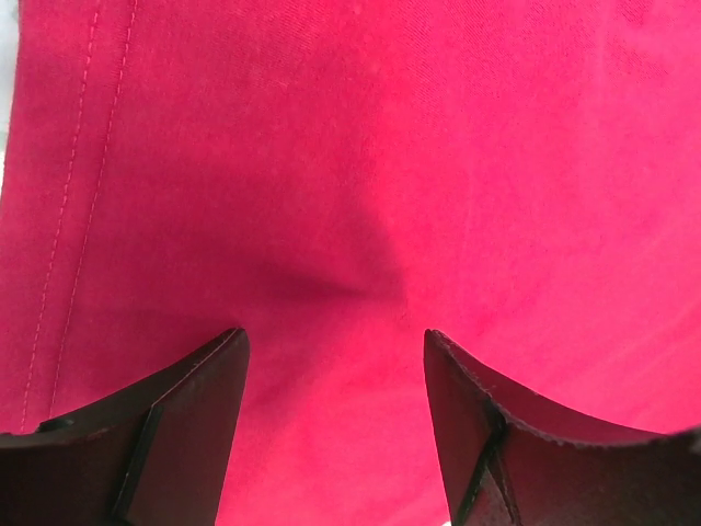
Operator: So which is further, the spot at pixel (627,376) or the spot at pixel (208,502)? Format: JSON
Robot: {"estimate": "spot at pixel (627,376)"}
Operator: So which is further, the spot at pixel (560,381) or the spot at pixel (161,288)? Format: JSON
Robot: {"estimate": "spot at pixel (560,381)"}
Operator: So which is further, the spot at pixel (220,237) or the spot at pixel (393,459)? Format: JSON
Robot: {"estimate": "spot at pixel (393,459)"}
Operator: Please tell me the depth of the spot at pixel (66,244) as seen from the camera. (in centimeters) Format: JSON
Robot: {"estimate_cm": 11}
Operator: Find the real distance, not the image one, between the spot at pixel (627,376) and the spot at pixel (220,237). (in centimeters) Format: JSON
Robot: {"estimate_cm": 29}
